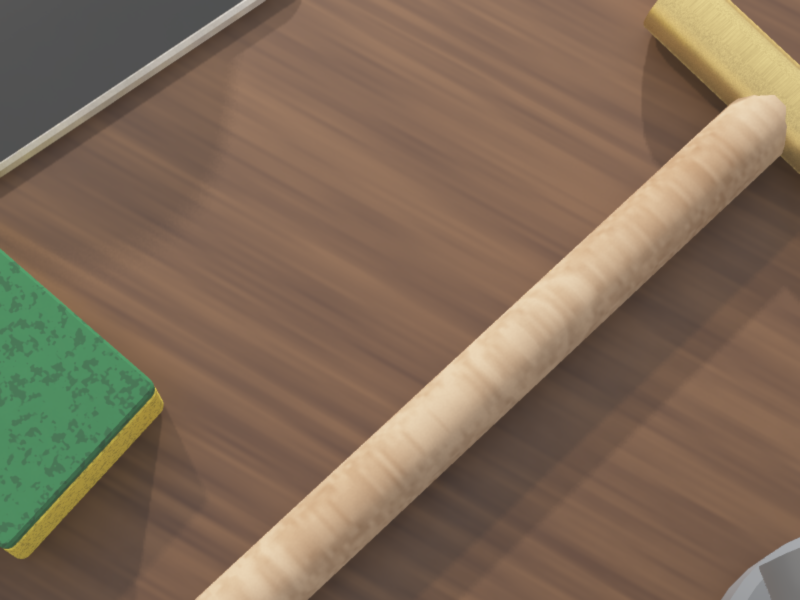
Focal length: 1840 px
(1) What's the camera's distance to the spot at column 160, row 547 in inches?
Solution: 24.2 inches.
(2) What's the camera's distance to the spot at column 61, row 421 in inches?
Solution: 23.3 inches.
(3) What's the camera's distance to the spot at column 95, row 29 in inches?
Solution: 25.7 inches.
